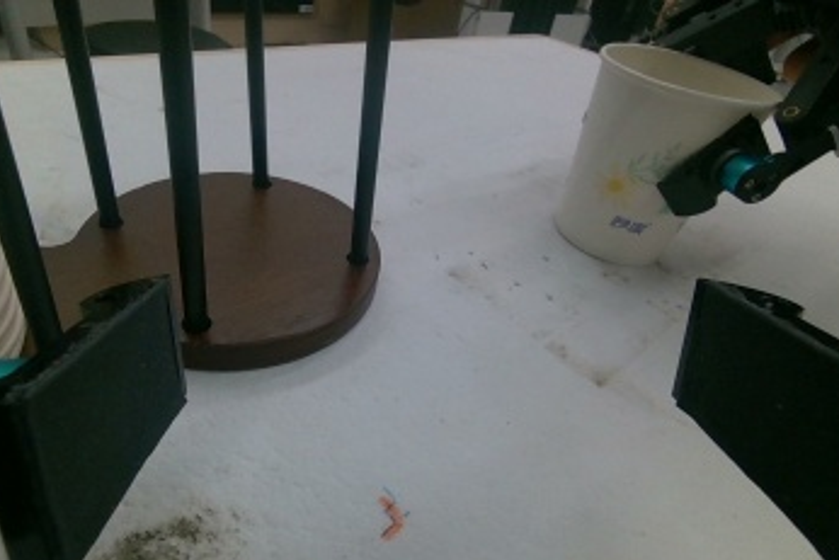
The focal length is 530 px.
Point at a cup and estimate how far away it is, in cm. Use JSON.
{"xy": [670, 100], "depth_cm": 19.4}
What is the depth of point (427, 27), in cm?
246.8
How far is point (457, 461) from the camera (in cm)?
14.6
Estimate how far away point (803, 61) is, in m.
0.220
